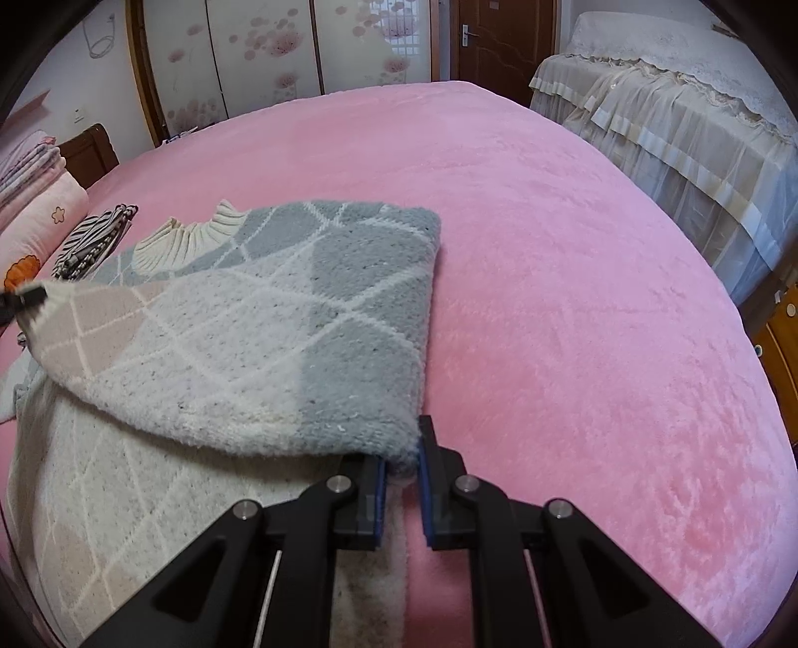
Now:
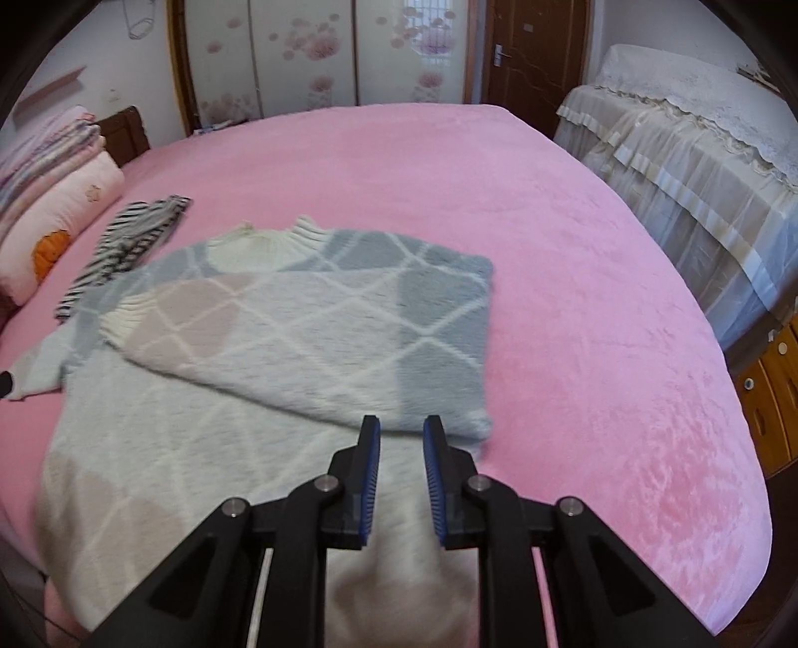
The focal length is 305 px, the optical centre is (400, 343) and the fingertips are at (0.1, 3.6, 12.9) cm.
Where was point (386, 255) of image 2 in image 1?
[301, 226]
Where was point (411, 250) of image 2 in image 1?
[328, 216]
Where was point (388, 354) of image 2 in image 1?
[295, 344]
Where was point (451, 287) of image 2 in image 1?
[383, 245]
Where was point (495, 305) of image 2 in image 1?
[438, 267]
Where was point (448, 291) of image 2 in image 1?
[379, 250]
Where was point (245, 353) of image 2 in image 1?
[135, 368]
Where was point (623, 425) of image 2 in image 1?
[630, 428]
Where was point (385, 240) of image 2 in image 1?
[302, 210]
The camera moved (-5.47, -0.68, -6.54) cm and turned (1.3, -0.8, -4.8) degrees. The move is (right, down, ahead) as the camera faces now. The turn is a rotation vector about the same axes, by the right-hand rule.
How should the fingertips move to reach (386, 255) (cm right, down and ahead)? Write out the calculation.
Match in image 1: (301, 226)
Lens distortion: too large to triangulate
Depth by eye ≈ 28.7 cm
Right of the camera ≈ -1.3 cm
Down from the camera ≈ -8.6 cm
Offset = (right, down, depth) - fingertips = (-1.3, -8.6, 28.7) - (0.1, 3.6, 12.9) = (-1.4, -12.2, 15.8) cm
If I closed now, would that point be between the fingertips? no
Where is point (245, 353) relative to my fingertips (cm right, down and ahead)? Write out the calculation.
Match in image 1: (135, 368)
Lens distortion: too large to triangulate
Depth by eye ≈ 22.2 cm
Right of the camera ≈ -12.5 cm
Down from the camera ≈ 0.8 cm
Offset = (right, down, depth) - fingertips = (-12.5, 0.8, 22.2) - (0.1, 3.6, 12.9) = (-12.6, -2.8, 9.3) cm
If I closed now, would that point be between the fingertips? no
